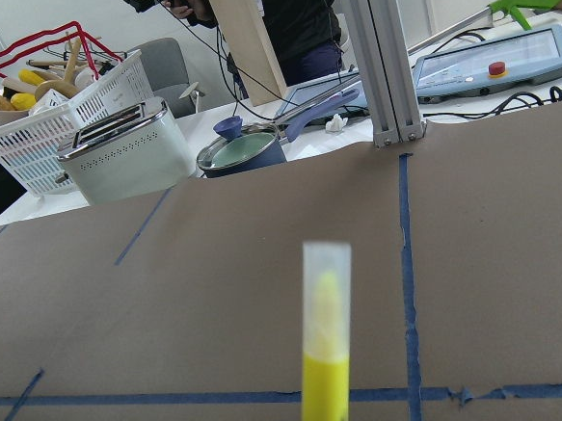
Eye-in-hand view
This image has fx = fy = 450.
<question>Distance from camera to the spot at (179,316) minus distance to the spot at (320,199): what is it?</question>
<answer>Just about -90 millimetres.</answer>
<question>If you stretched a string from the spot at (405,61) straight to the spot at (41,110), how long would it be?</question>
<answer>About 984 millimetres, straight-line.</answer>
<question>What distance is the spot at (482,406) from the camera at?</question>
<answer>Roughly 298 millimetres.</answer>
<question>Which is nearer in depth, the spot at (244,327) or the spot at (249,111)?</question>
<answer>I'd say the spot at (244,327).</answer>
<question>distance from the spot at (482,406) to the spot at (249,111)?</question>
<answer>Around 1095 millimetres.</answer>
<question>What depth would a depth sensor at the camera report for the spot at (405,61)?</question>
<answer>544 millimetres, roughly.</answer>
